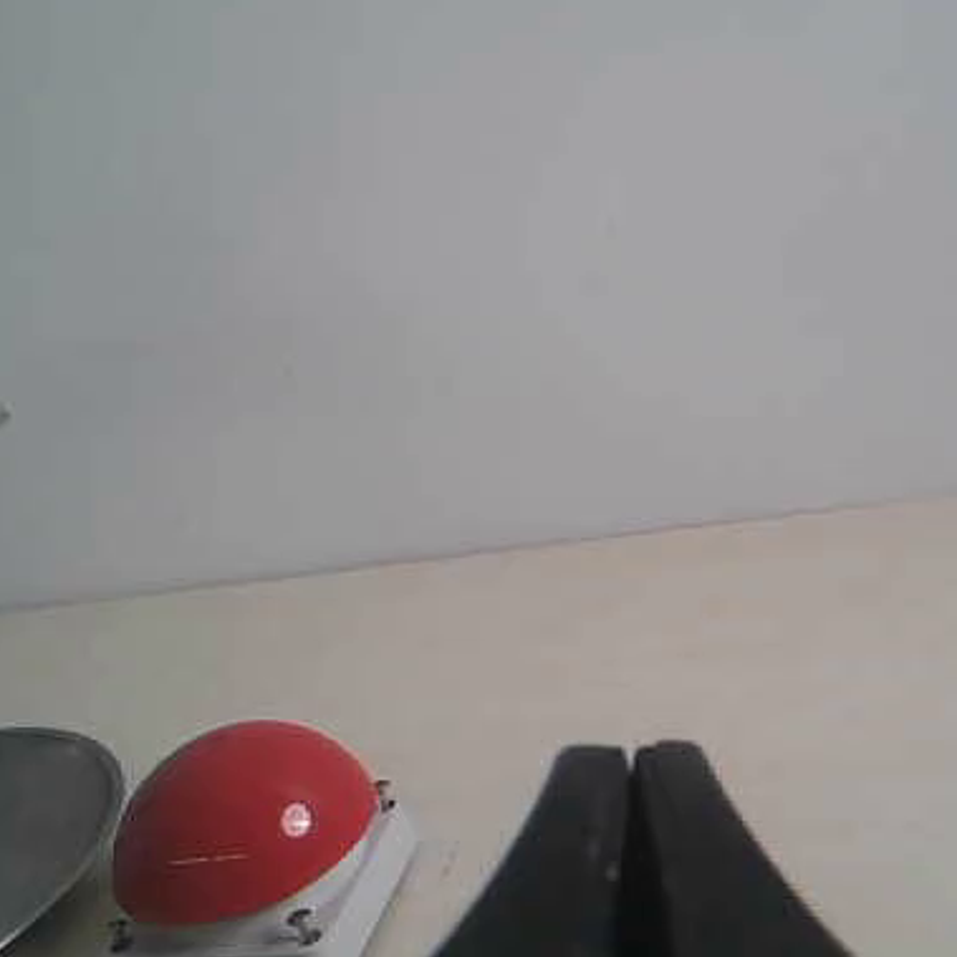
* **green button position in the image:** not in frame
* **lateral gap from the gripper to the red button @ (246, 821) (cm; use signs: + is right):** -12
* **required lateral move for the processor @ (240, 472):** processor not found
